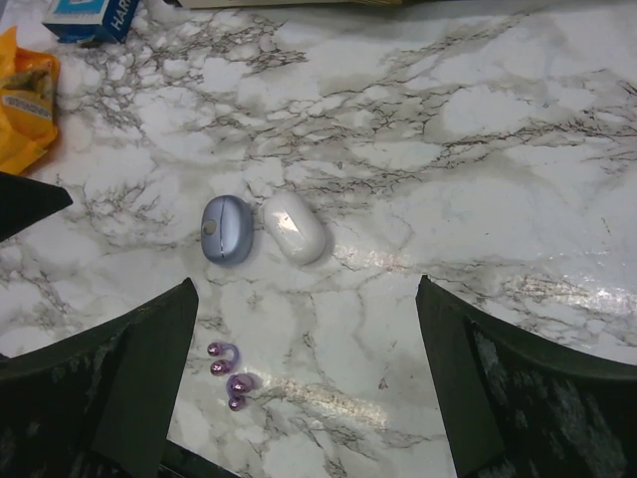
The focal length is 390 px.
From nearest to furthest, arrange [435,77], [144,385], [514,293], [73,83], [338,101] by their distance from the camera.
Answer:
[144,385] → [514,293] → [435,77] → [338,101] → [73,83]

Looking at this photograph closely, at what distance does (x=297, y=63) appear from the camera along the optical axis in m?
0.38

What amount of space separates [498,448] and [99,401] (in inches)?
3.43

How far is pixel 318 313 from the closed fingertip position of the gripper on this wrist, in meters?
0.18

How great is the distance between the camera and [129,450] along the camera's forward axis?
0.321ft

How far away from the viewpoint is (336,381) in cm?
30.7

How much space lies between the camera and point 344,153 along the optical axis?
1.126 ft

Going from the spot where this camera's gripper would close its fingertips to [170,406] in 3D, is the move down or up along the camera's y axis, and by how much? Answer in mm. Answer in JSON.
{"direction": "down", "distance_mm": 33}

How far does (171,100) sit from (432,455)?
1.391 feet

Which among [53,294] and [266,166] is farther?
[53,294]

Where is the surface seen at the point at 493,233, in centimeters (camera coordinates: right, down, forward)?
(12.7, -0.6, 28.7)

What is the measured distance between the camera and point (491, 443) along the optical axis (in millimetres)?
86

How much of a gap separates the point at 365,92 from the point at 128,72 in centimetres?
30.5

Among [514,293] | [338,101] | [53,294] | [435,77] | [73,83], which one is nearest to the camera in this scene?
[514,293]

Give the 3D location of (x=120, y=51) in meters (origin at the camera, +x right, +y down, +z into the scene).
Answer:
(-0.249, -0.235, 0.480)

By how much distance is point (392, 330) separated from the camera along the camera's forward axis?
299mm

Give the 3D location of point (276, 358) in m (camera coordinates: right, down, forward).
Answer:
(-0.038, 0.099, 0.328)

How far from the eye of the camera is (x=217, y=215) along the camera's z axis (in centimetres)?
34.4

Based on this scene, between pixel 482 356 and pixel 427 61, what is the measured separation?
1.006 feet

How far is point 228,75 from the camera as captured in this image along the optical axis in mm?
409

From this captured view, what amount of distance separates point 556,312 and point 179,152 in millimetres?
372

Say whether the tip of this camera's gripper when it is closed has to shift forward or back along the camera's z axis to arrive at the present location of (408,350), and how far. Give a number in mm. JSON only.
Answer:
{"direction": "forward", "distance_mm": 143}

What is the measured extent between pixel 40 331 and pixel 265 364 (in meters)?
0.29

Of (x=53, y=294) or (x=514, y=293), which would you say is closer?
(x=514, y=293)

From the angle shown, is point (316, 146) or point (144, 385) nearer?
point (144, 385)

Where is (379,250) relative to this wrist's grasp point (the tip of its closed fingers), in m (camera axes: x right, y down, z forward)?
(0.053, -0.012, 0.166)

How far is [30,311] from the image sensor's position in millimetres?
447
